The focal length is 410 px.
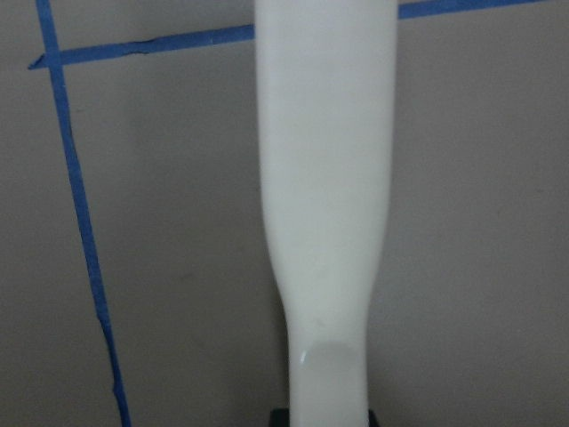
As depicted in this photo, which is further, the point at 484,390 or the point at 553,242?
the point at 484,390

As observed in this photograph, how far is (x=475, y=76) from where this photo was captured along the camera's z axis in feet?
0.963

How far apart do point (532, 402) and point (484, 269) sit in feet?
0.407

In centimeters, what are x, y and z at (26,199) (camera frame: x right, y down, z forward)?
(-19.5, -0.9, 30.9)

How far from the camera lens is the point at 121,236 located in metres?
0.313

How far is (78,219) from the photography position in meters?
0.311

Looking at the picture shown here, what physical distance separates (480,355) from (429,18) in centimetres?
26.0

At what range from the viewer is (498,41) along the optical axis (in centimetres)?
28.9

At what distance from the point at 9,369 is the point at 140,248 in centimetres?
15.3

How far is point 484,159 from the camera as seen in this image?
304 millimetres

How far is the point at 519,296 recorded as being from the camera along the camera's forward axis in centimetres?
32.2

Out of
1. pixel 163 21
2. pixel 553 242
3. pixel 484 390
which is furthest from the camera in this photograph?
pixel 484 390

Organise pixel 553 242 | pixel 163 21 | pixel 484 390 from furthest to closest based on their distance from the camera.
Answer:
pixel 484 390, pixel 553 242, pixel 163 21

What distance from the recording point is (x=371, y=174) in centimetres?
13.4

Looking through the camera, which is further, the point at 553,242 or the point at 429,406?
the point at 429,406

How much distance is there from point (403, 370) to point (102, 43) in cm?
33.6

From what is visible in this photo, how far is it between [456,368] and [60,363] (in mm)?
321

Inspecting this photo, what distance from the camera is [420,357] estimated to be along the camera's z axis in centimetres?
33.0

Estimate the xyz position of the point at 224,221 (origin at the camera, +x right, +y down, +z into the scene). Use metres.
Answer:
(-0.046, 0.007, 0.311)

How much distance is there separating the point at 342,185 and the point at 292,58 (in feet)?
0.141

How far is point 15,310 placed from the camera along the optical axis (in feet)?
1.064

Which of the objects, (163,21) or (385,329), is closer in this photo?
(163,21)

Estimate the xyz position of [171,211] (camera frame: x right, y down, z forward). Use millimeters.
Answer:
(-86, -1, 310)
